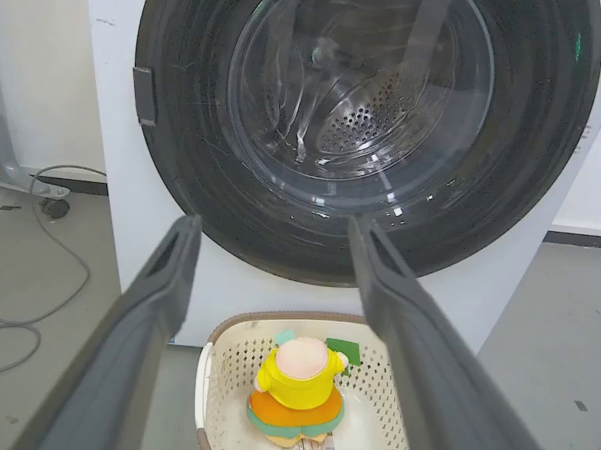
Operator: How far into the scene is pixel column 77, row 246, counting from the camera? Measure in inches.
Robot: Roughly 35.3in from the viewpoint.
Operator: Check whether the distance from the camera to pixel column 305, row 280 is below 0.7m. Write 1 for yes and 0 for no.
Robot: 1
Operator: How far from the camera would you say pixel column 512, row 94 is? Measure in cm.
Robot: It's about 41.7cm away.
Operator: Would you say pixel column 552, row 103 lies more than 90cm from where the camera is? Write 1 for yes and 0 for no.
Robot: 0
